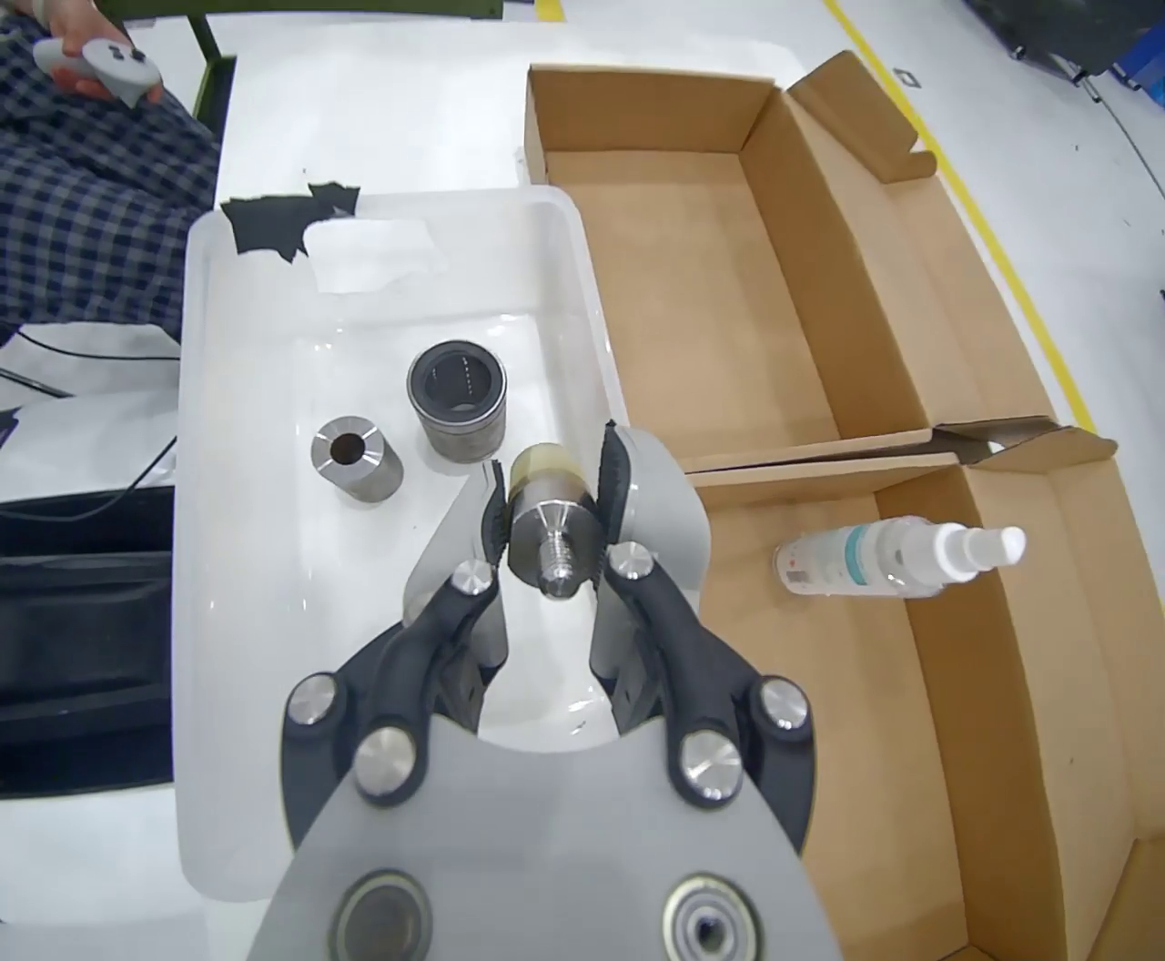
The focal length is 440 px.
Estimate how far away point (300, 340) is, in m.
0.296
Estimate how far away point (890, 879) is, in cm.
24.3
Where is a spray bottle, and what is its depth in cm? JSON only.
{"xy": [899, 555], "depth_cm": 19.7}
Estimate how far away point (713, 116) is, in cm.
36.2
